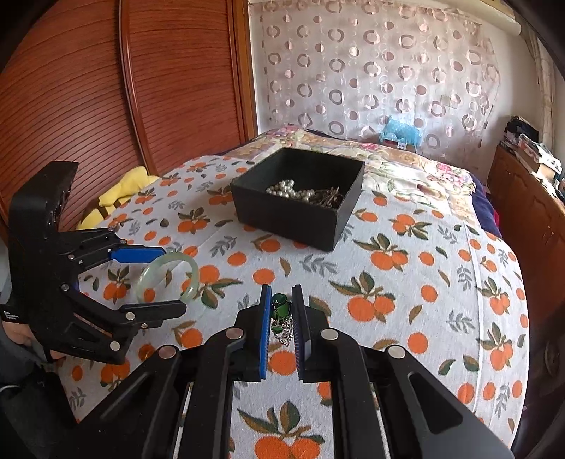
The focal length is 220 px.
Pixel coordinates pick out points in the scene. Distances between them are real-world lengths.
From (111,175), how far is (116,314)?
2.929 feet

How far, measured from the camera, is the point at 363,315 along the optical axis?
0.568 ft

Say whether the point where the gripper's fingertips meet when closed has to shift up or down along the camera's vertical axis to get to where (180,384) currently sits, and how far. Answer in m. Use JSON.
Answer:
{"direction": "down", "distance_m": 0.018}

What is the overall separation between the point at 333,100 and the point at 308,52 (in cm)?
55.6

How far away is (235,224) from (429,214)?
0.277 meters

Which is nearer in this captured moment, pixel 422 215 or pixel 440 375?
pixel 440 375

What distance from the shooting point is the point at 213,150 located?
115.8cm

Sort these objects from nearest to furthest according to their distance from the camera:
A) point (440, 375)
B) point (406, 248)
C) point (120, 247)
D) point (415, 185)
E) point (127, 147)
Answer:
point (440, 375) → point (120, 247) → point (406, 248) → point (127, 147) → point (415, 185)

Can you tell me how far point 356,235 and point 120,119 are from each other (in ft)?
3.205

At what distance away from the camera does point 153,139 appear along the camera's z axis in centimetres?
78.3

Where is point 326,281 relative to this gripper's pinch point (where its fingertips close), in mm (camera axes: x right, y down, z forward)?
(42, 5, 74)

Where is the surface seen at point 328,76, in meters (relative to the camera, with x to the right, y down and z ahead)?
(0.435, -1.488, 1.557)

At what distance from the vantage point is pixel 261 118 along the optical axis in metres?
2.164

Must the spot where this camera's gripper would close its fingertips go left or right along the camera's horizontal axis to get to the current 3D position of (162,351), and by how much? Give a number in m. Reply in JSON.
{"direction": "left", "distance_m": 0.045}

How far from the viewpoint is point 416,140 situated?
1486mm

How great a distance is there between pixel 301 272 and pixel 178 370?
164 mm

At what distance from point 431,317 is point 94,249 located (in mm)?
321

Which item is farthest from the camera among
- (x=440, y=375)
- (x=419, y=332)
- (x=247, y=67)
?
(x=247, y=67)

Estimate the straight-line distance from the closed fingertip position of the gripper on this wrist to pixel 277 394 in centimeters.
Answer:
7.9

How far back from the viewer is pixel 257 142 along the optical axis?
1249mm

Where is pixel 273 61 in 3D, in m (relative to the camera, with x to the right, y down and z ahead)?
(-0.081, -1.768, 1.654)

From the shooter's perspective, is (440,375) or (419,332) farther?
(419,332)

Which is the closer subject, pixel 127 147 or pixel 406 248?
pixel 406 248

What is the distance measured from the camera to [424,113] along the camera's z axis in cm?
136.9

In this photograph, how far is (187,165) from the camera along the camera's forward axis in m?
0.450

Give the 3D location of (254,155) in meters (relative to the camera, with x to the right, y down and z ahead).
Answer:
(-0.143, -0.432, 1.072)

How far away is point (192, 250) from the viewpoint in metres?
0.247
